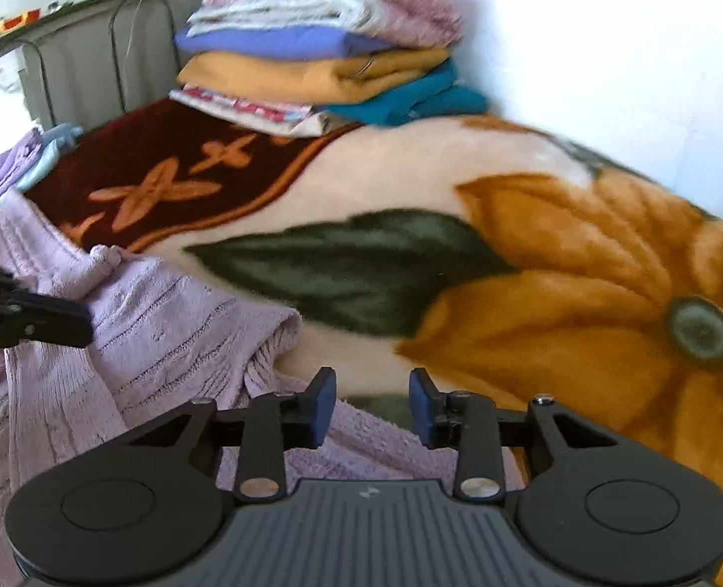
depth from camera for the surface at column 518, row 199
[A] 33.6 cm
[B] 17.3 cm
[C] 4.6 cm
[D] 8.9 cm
[A] 33.6 cm

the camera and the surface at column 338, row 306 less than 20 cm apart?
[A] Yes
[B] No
[B] No

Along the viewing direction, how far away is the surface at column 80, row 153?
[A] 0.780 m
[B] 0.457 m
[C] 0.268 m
[B] 0.457 m

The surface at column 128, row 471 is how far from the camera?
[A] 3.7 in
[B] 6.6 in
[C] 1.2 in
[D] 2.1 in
[D] 2.1 in

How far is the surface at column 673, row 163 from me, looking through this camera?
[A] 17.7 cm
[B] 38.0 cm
[B] 38.0 cm

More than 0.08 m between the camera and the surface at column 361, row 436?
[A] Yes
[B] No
[A] Yes

